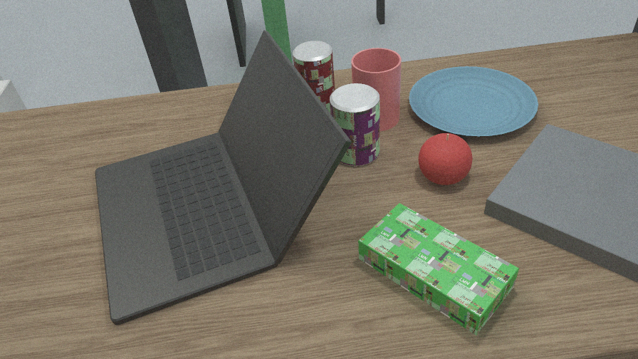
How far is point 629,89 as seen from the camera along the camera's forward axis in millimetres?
896

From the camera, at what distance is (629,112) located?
84.8 cm

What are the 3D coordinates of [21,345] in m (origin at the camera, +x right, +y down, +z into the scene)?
(-0.357, 0.198, 0.611)

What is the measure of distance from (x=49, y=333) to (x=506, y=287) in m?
0.546

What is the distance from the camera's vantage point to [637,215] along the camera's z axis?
0.645 metres

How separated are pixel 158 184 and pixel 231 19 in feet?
6.833

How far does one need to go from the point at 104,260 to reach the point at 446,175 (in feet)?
1.579

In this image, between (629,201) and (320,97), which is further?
(320,97)

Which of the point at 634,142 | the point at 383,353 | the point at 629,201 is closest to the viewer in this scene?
the point at 383,353

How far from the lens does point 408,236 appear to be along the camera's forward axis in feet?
2.093

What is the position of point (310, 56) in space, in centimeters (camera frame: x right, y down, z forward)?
(-1.3, -19.8, 82.4)

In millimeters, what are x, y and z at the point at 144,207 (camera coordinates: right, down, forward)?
(-257, 42, 753)

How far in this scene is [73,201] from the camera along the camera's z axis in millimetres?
793

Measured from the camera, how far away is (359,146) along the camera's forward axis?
2.525ft

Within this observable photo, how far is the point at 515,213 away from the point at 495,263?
0.102 meters

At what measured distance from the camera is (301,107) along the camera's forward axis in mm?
665

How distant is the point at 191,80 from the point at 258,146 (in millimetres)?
1526

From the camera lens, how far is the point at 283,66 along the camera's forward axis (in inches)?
28.54

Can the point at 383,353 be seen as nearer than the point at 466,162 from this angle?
Yes

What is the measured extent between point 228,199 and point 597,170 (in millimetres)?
525

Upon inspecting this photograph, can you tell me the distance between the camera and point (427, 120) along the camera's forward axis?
0.846 m

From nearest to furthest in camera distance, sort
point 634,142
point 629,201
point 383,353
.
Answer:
point 383,353, point 629,201, point 634,142

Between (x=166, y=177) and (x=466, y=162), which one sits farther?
(x=166, y=177)
